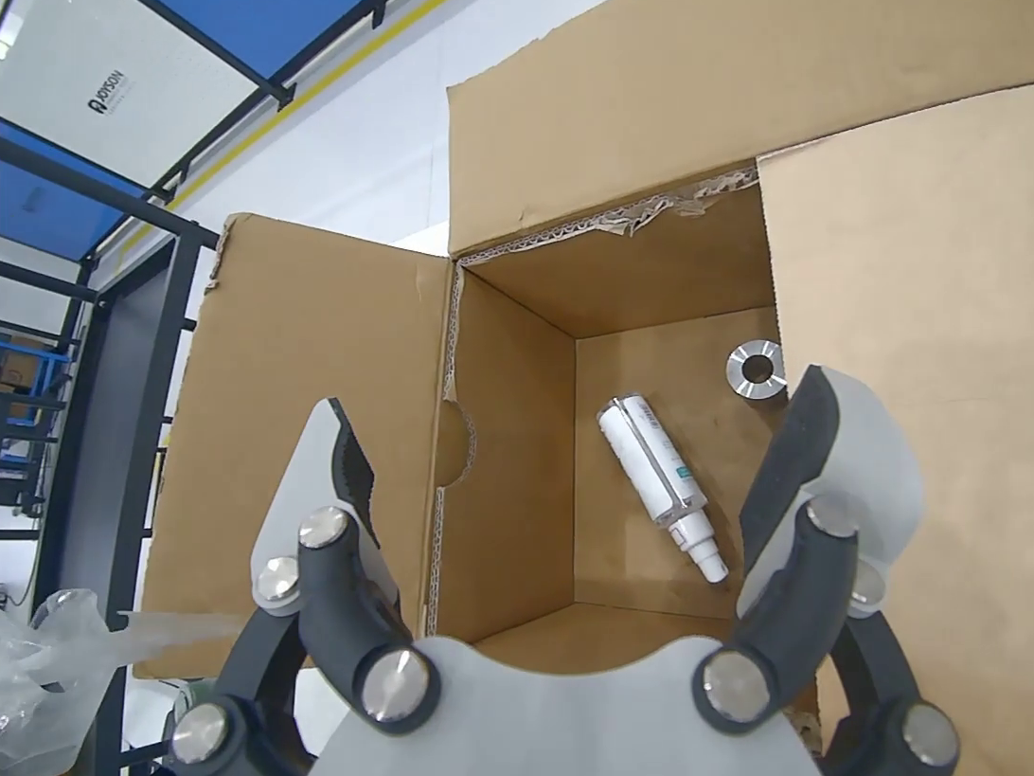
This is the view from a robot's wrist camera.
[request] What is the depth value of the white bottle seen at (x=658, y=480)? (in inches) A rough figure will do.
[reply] 12 in
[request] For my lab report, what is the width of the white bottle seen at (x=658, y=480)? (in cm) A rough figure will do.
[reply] 4 cm
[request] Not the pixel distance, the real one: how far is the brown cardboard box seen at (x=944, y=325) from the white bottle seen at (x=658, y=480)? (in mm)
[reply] 195 mm
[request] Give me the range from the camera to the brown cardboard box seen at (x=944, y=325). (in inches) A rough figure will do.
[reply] 6 in
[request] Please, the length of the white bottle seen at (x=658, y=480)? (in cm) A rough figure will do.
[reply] 14 cm
